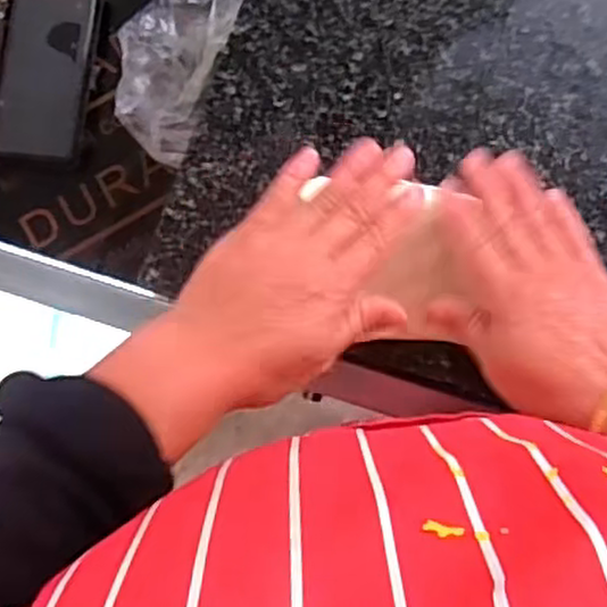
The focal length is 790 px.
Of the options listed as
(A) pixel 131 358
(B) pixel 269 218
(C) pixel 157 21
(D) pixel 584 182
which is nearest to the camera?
(A) pixel 131 358

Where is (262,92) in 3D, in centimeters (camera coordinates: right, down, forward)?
(-2.7, -13.7, 50.5)

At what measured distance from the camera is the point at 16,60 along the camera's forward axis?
713mm

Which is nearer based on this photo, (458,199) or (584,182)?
(458,199)

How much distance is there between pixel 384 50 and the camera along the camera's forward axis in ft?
1.652

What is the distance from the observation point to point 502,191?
446 mm

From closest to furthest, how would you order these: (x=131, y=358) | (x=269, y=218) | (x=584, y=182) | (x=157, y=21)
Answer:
(x=131, y=358)
(x=269, y=218)
(x=584, y=182)
(x=157, y=21)

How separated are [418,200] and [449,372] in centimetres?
11.5

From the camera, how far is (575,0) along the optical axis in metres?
0.498

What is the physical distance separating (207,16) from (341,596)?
1.937 feet

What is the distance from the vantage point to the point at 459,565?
20.5 cm

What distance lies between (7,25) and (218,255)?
43.4 cm

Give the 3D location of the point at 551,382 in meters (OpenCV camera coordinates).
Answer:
(0.122, 0.039, 0.384)

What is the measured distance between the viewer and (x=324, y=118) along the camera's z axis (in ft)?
1.651

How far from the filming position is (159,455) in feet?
1.192

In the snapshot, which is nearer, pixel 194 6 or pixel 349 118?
pixel 349 118

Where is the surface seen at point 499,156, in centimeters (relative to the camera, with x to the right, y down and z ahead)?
(11.7, -8.8, 45.8)

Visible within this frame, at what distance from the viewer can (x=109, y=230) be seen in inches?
27.89

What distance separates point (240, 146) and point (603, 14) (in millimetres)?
257

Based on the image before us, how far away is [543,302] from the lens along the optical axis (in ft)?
1.316

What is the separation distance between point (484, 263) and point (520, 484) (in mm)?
213

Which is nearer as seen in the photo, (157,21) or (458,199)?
(458,199)

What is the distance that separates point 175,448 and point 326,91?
0.830ft
